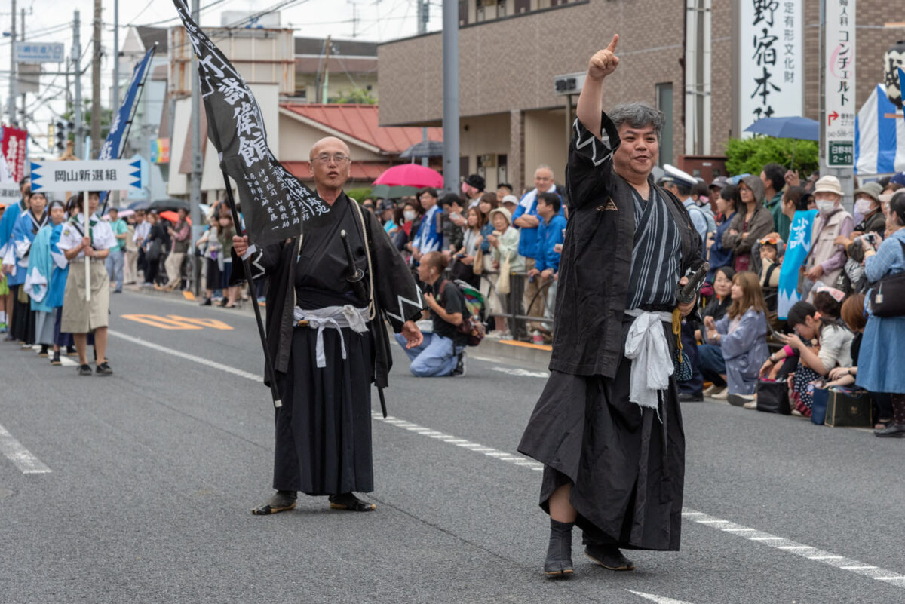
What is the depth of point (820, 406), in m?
10.984
